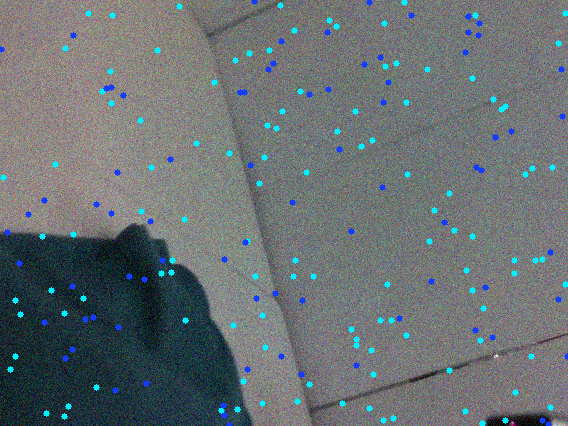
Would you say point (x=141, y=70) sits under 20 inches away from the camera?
No.
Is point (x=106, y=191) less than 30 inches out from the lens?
Yes.
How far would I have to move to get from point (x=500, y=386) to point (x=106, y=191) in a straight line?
23.5 inches.
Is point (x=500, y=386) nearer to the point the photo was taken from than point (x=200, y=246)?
No.
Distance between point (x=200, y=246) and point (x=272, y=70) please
21.5 inches.
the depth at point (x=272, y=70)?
41.9 inches.
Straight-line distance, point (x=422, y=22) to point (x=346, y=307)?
21.0 inches.
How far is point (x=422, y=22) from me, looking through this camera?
38.8 inches.
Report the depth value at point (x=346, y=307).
34.0 inches.
